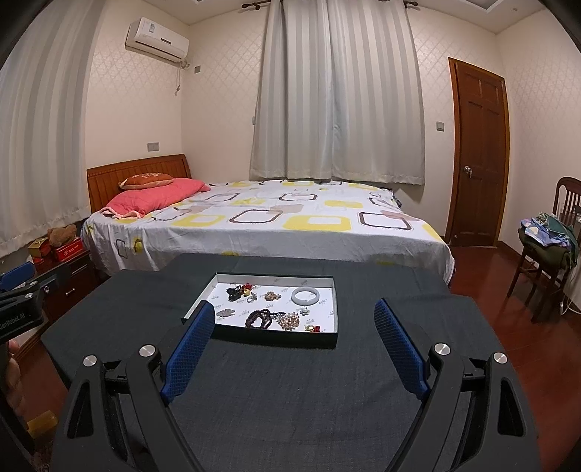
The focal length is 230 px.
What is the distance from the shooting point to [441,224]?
6.641 ft

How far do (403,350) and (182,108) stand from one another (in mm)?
2868

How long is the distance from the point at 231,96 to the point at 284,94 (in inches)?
23.28

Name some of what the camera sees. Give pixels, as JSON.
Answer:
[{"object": "tray", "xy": [202, 296]}]

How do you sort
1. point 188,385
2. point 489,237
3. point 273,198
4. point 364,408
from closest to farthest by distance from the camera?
1. point 364,408
2. point 188,385
3. point 273,198
4. point 489,237

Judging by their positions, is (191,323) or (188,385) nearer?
(191,323)

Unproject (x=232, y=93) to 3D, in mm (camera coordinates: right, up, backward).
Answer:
(-612, 1498, -2005)

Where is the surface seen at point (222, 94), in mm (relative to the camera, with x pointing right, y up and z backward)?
(-729, 1504, -2026)

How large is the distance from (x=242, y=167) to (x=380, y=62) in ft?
5.78

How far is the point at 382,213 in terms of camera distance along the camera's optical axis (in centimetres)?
105.3

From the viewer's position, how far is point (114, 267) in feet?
3.45

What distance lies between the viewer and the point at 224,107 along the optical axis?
6.804 feet

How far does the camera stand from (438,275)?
0.63 m

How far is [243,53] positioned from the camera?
1826 mm

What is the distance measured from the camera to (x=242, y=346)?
1.320 feet

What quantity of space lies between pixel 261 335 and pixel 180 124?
2.62m

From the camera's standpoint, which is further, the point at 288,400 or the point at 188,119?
the point at 188,119

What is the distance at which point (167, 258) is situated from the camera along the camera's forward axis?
0.94m
